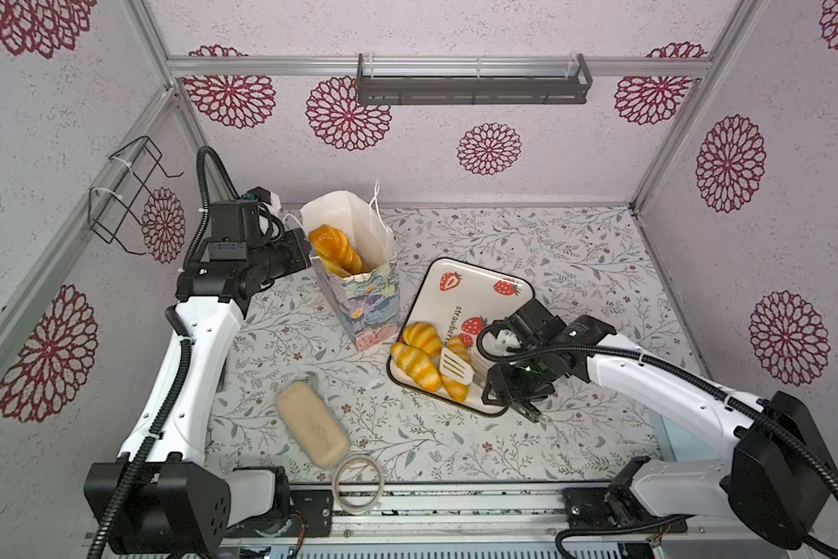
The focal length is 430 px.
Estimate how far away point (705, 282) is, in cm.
101.4
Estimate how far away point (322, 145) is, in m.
1.126
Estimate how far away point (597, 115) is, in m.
1.068
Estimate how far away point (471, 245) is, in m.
1.158
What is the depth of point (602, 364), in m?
0.553
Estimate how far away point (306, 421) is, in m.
0.822
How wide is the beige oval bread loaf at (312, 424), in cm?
8.6
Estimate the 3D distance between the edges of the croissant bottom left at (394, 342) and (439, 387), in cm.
13.0
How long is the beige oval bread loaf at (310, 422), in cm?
18.5
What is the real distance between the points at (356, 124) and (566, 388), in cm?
78.0
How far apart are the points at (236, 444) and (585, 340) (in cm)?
67.8
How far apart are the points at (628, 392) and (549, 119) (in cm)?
73.8
